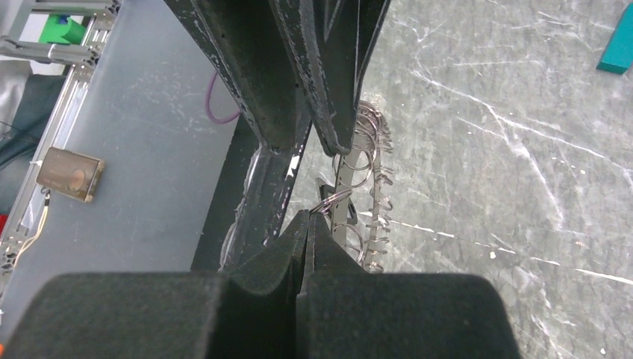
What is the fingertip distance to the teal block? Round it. It's 40 cm.
